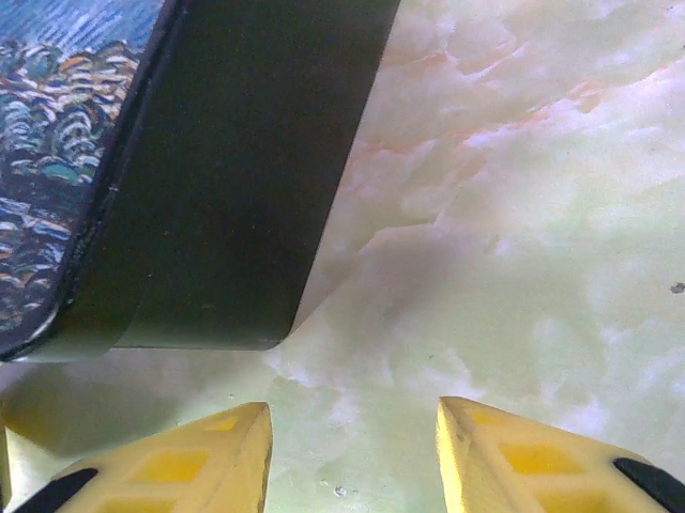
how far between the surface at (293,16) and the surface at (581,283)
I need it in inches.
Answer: 4.1 inches
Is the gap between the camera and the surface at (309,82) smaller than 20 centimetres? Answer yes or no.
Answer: Yes
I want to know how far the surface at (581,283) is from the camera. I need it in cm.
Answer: 11.6 centimetres
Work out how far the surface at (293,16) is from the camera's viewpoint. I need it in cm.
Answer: 9.9 centimetres
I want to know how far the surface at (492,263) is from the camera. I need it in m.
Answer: 0.125 metres
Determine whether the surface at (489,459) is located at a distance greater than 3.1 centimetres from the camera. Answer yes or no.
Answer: Yes
